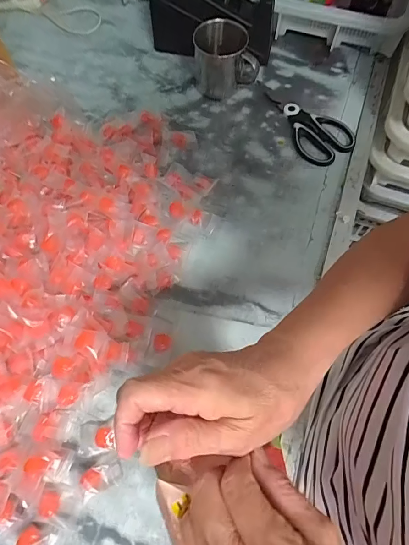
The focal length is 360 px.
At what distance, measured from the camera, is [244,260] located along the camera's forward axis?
476mm

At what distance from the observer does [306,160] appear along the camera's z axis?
21.33 inches

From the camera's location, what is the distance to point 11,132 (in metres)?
0.373

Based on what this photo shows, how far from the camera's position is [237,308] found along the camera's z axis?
1.463ft

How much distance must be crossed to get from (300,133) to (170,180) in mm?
216

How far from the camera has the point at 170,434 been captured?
7.98 inches

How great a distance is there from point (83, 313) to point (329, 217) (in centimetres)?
35.1

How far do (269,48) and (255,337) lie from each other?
506mm

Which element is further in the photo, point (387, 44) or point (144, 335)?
point (387, 44)

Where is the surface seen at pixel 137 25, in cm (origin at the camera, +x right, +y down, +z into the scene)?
(-11.9, -43.9, 64.1)

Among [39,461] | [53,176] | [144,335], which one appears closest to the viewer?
[39,461]

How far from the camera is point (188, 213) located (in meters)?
0.493

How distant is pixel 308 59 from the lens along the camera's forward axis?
61.7 cm

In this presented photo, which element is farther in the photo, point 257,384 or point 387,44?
point 387,44

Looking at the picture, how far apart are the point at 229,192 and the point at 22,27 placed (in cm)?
53.2

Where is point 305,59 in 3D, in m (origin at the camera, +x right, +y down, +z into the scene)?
(0.172, -0.366, 0.618)

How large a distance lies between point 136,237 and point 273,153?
0.253 metres

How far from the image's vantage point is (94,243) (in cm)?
44.7

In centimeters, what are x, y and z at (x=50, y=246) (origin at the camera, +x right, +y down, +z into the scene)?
(-18.9, -3.2, 44.3)

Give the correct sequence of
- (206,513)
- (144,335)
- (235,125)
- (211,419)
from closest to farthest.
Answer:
(206,513) → (211,419) → (144,335) → (235,125)

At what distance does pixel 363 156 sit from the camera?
53.2 centimetres

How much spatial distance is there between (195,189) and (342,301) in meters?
0.287

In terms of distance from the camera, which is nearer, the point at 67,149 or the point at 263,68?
the point at 67,149
